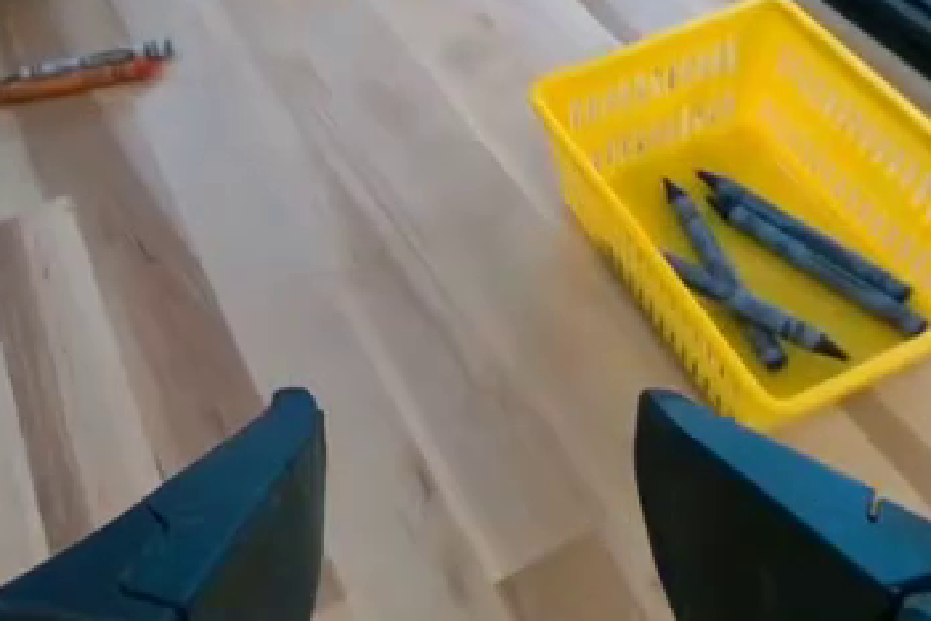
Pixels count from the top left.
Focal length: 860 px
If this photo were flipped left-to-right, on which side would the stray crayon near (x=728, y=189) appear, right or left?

left

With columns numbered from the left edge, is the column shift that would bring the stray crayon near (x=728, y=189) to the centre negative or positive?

negative

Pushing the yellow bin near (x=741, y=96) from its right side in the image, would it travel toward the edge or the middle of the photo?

the middle

